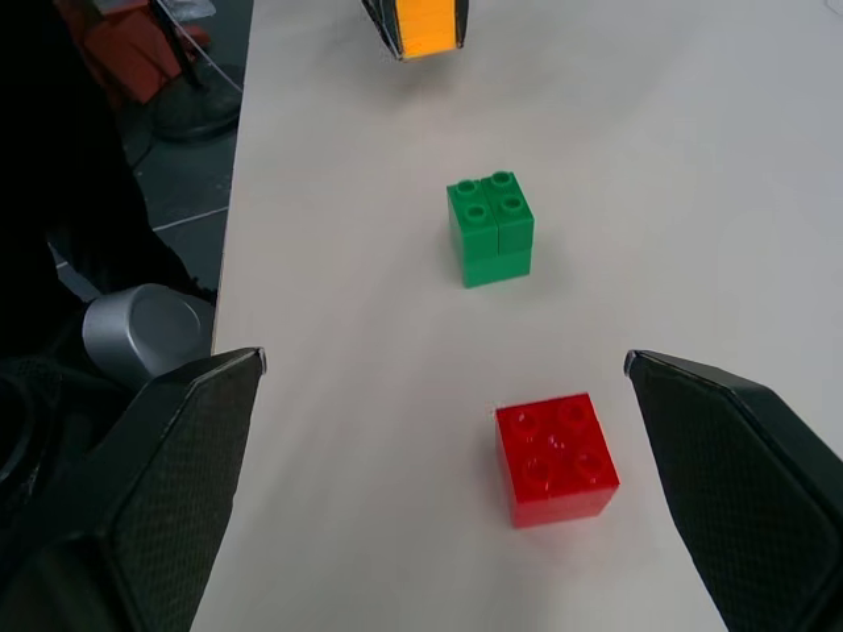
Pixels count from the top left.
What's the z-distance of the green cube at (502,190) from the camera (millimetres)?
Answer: Somewhere near 215mm.
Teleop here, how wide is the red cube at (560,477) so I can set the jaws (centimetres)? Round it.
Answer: I'd say 3cm.
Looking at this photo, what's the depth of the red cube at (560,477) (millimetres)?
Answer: Around 151mm.
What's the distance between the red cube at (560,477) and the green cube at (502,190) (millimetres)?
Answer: Estimated: 118mm.
